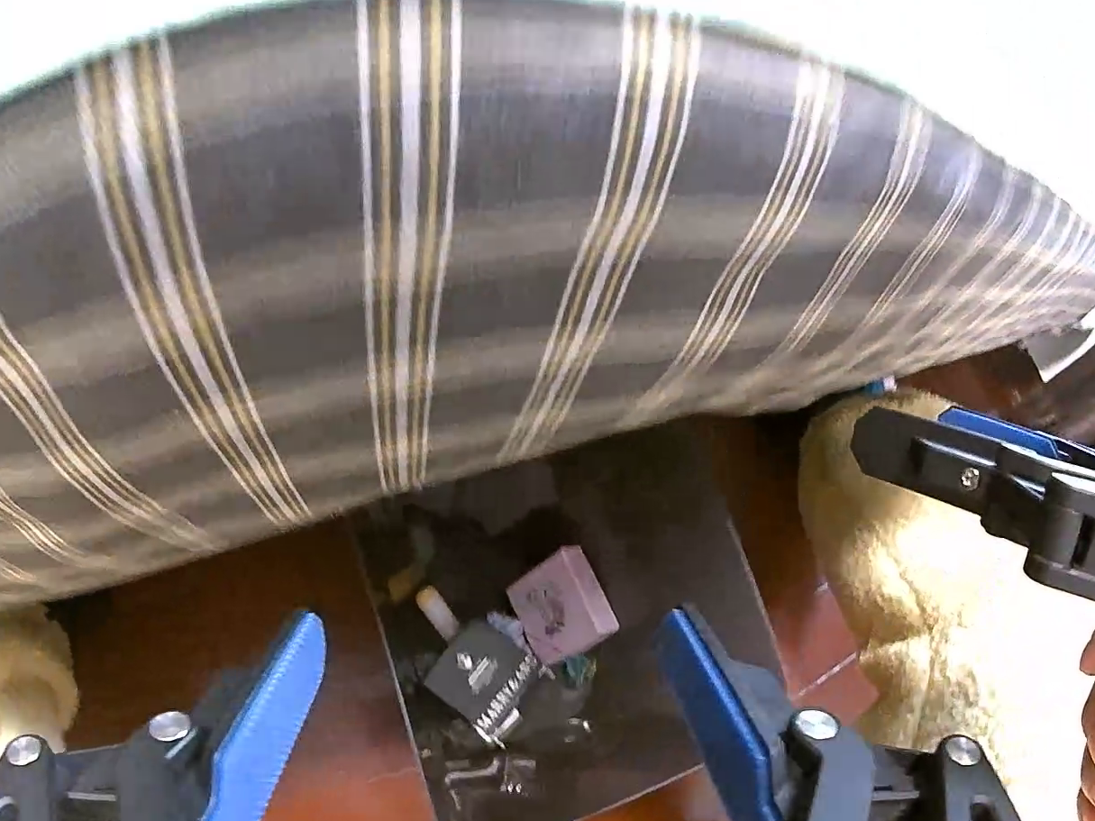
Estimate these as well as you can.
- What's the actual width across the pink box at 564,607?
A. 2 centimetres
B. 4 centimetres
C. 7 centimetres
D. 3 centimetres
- C. 7 centimetres
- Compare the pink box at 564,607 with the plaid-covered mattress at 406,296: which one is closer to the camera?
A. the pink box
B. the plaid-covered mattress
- B. the plaid-covered mattress
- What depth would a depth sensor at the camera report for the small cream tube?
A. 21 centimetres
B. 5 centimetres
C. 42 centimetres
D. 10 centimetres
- C. 42 centimetres
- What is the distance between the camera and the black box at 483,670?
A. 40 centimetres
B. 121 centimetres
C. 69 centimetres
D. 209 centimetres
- A. 40 centimetres
